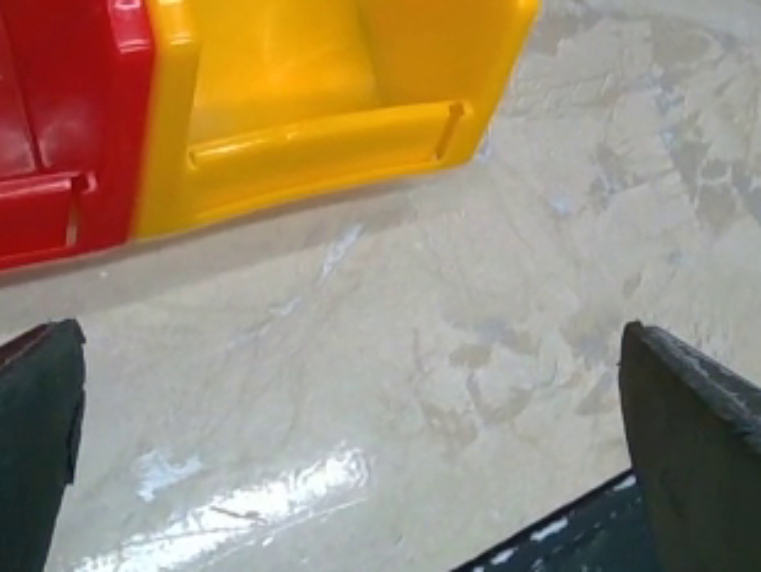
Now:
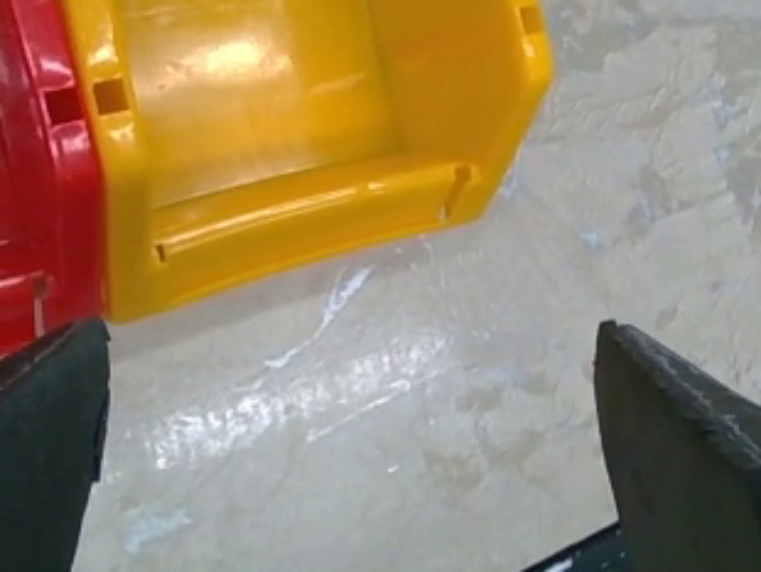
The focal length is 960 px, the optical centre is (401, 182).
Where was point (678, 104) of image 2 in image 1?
[625, 88]
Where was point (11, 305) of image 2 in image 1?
[46, 211]
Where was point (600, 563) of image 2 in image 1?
[592, 523]
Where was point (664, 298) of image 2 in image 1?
[627, 266]
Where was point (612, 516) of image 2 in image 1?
[600, 478]
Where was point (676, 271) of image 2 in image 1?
[636, 241]
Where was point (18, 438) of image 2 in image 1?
on the gripper
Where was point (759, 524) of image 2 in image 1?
on the gripper
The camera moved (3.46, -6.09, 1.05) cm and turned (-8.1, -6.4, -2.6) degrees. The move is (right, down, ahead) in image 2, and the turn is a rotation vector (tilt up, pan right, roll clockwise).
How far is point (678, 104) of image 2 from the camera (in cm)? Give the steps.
In image 1: (625, 88)
Lens distortion: small
Corrected for the turn = (625, 88) rotated by (8.1, 6.4, 2.6) degrees = (756, -44)
Disparity in y = -44 - 104 = -148 px
Pixels from centre = -44 - 182 = -226 px
Depth = (focal length × move down - pixels from centre × move ahead) / disparity = (960 × (-6.09) - (-226) × 1.05) / (-148) = (-5846.4 - (-237.3)) / (-148) = -5609.1 / (-148) = 37.9 cm
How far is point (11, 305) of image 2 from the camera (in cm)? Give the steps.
In image 1: (46, 211)
Lens distortion: small
Corrected for the turn = (46, 211) rotated by (8.1, 6.4, 2.6) degrees = (164, 63)
Disparity in y = 63 - 305 = -242 px
Pixels from centre = 63 - 182 = -119 px
Depth = (focal length × move down - pixels from centre × move ahead) / disparity = (960 × (-6.09) - (-119) × 1.05) / (-242) = (-5846.4 - (-124.95)) / (-242) = -5721.45 / (-242) = 23.6 cm
